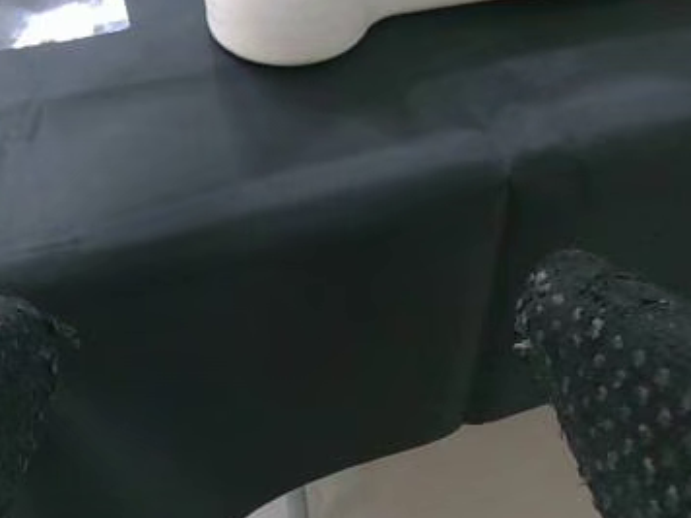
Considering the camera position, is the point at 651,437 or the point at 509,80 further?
the point at 509,80

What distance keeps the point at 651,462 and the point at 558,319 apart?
0.073 feet

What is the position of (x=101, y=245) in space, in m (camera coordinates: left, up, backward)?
(0.072, 0.004, -0.228)

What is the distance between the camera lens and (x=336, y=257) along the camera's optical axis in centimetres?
26.4

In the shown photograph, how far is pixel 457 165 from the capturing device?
10.51 inches

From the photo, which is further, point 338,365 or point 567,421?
point 338,365

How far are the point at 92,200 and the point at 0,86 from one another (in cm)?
6.5

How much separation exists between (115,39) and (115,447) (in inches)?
5.82

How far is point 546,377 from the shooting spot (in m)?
0.100

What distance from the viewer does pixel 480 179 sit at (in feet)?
0.893

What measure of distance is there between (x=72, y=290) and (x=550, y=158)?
164 millimetres

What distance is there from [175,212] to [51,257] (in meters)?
0.039

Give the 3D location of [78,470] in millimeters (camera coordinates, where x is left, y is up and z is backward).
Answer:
(93, -74, -266)

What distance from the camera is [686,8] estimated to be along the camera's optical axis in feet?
1.077

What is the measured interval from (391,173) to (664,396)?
18.7 centimetres

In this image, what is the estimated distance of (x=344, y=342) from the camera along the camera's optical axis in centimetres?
29.5

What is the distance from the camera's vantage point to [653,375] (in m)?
0.079

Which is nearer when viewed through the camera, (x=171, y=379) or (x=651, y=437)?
(x=651, y=437)

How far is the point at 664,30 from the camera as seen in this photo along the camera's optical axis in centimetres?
31.8

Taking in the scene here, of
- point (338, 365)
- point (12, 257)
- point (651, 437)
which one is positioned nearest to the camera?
point (651, 437)

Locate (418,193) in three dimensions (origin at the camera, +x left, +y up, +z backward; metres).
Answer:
(-0.023, 0.021, -0.265)

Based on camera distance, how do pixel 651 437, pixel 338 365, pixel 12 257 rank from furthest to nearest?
pixel 338 365 → pixel 12 257 → pixel 651 437

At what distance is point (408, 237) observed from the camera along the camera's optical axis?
0.274 m
